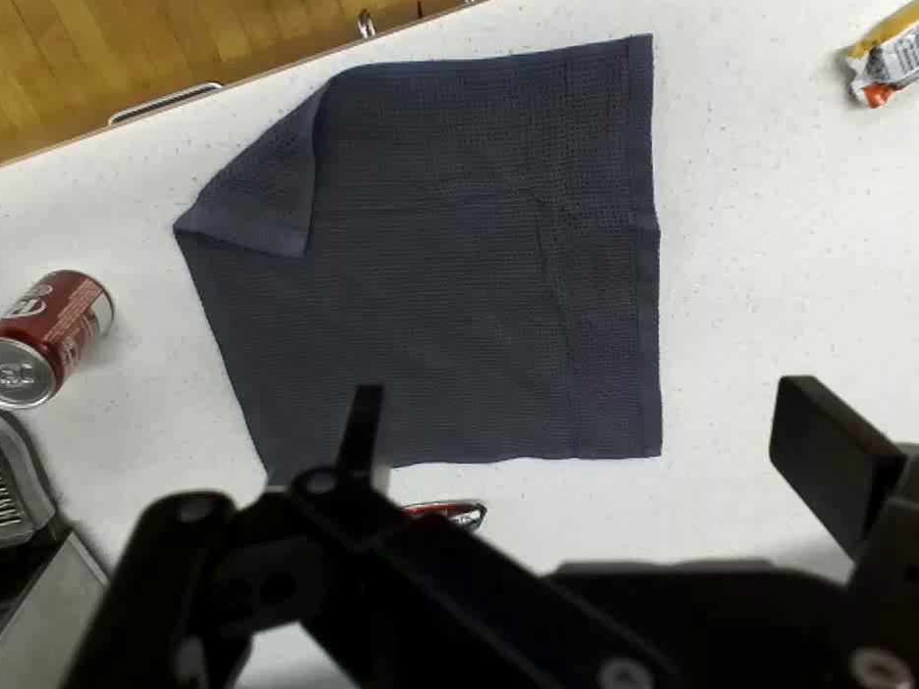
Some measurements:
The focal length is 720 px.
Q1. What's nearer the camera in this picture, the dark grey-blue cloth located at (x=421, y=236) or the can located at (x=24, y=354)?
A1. The can is closest.

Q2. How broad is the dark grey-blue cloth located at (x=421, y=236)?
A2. Something like 34.4 cm.

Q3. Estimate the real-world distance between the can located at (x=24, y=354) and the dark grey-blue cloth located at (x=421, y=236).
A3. roughly 26.8 cm

